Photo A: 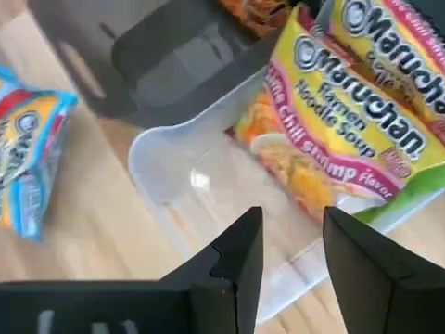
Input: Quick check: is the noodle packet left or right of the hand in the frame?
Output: left
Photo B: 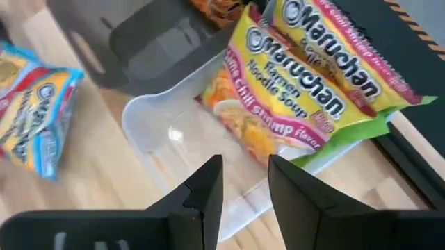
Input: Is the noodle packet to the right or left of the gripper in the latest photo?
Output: left
